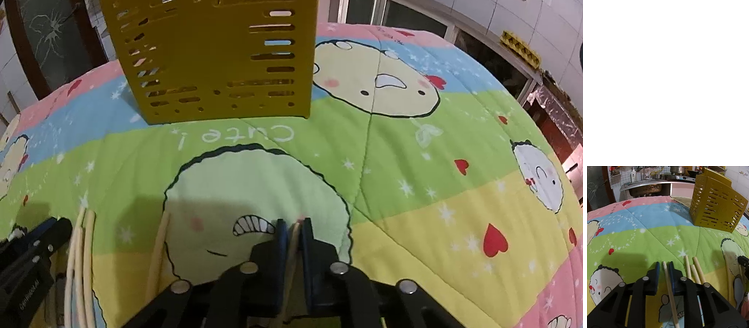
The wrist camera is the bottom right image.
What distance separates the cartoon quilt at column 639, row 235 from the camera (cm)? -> About 15.0 centimetres.
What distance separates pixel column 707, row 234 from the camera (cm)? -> About 16.5 centimetres.
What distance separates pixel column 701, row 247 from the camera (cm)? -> About 14.4 centimetres.
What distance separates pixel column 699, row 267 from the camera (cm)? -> About 11.8 centimetres.
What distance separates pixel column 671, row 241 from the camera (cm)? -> About 14.7 centimetres.
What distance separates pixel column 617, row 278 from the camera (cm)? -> About 10.0 centimetres.
